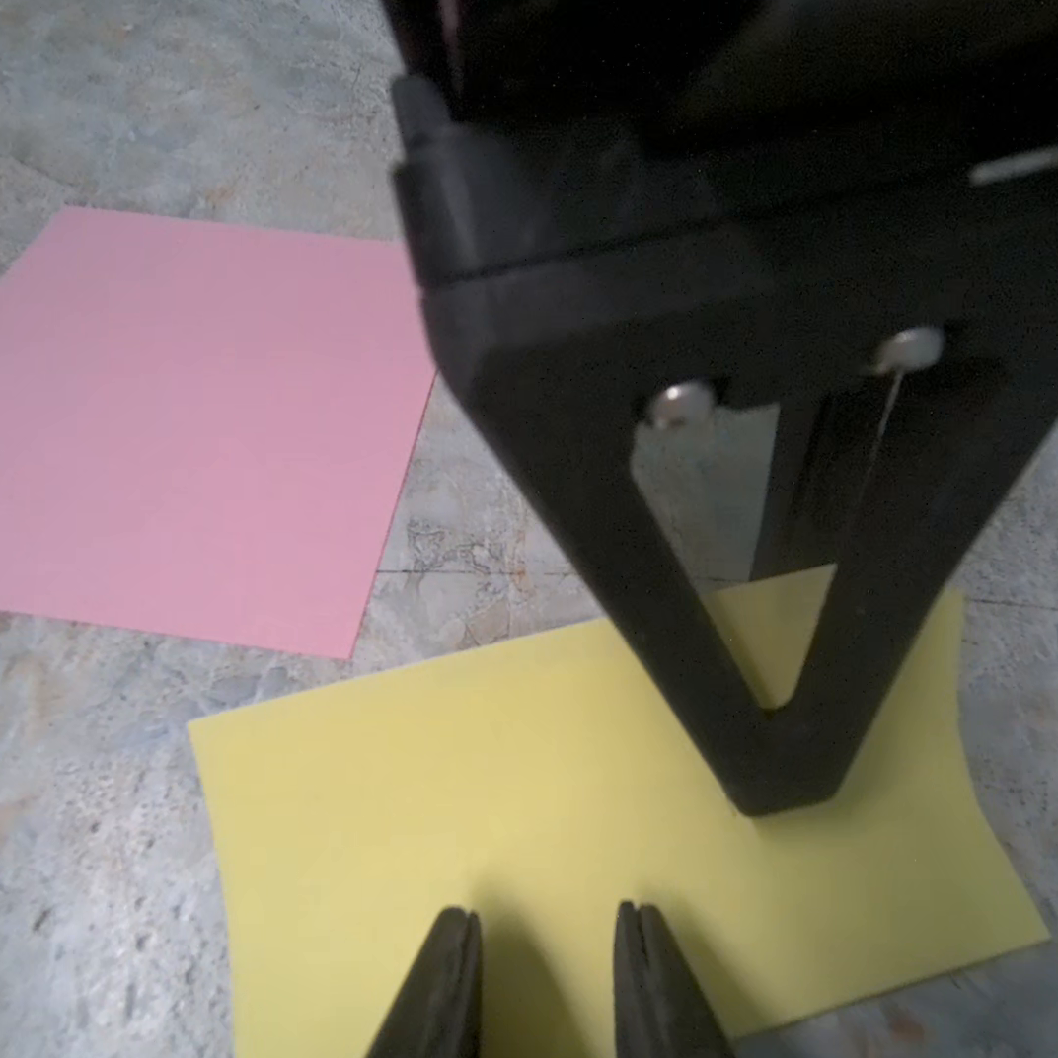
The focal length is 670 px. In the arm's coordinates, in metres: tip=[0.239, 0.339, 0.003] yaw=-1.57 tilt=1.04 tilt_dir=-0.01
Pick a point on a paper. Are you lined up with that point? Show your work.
Paper: at (140, 453)
Spot straight below the gripper: (540, 960)
Gap right in the image ≈ -0.090 m
Gap up in the image ≈ 0.093 m
Image right, in the arm's axes = (cos(yaw), sin(yaw)) = (cos(-1.57), sin(-1.57)) = (0.001, -1.000)
Image up, in the arm's axes = (-sin(yaw), cos(yaw)) = (1.000, 0.001)
Move = gap right × image right + gap up × image up = -0.090 × (0.001, -1.000) + 0.093 × (1.000, 0.001) = (0.093, 0.090) m
Goal = tip + move = (0.239, 0.339) + (0.093, 0.090) = (0.332, 0.429) m
Distance to move = √(0.093² + 0.090²) = 0.129 m
Lined up (within 0.02 m)? 0.129 ≥ 0.02, so no
